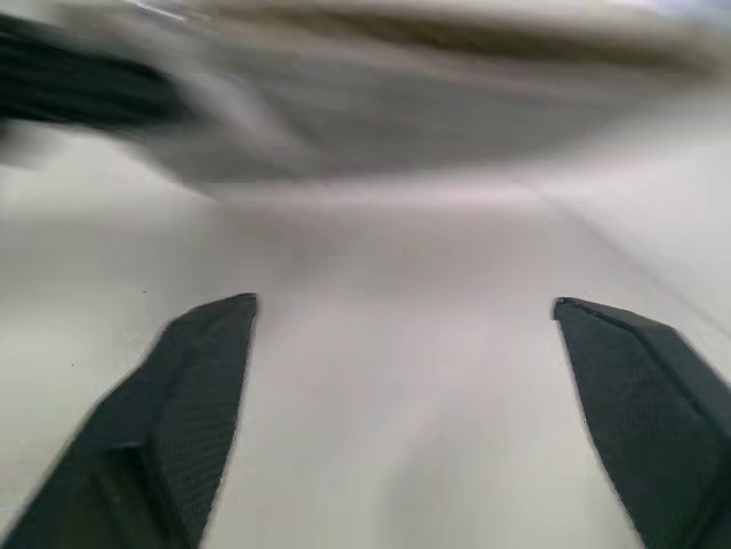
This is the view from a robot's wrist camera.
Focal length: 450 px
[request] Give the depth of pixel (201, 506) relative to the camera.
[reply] 2.7 in
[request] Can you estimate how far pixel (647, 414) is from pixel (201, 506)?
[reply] 2.8 in
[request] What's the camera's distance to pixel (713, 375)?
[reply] 2.6 in
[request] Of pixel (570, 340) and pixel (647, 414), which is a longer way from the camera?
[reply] pixel (570, 340)
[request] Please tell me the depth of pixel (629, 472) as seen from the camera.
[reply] 2.9 in
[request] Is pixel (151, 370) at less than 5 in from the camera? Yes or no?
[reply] yes
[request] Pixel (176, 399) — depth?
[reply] 2.5 in
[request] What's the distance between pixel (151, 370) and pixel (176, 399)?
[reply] 0.3 in
